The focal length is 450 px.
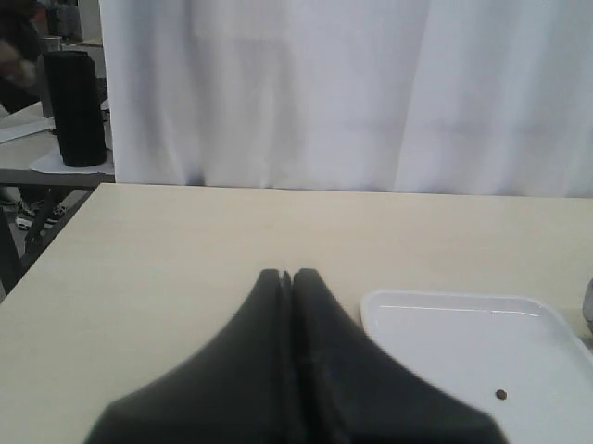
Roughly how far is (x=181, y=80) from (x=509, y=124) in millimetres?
452

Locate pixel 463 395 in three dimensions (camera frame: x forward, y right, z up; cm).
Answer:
(34.8, 12.8, -14.7)

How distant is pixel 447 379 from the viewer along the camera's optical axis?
360mm

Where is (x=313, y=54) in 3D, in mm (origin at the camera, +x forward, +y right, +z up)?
(582, 24, 188)

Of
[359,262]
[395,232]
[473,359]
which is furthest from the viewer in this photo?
[395,232]

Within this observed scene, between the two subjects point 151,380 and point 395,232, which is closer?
point 151,380

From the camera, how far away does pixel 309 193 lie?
26.01 inches

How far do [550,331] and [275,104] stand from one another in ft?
1.331

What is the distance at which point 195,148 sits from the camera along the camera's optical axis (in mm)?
632

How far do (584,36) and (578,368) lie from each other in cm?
44.1

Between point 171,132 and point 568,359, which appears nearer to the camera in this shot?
point 568,359

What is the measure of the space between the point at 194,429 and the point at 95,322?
1.281 feet

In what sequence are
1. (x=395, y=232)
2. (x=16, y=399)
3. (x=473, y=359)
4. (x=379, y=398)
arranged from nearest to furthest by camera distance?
(x=379, y=398)
(x=16, y=399)
(x=473, y=359)
(x=395, y=232)

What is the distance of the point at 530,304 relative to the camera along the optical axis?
1.442ft

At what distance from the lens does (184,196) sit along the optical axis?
62.7cm

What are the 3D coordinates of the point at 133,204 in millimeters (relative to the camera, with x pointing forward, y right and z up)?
(595, -209, -4)

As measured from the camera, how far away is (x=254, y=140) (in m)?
0.631

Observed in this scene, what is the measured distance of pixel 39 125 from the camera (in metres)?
0.833

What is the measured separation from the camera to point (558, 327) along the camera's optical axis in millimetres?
418

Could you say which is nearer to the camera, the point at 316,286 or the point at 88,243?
the point at 316,286

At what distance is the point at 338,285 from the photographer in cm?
46.6

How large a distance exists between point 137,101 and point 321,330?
575mm

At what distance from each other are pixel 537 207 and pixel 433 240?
21.6 cm
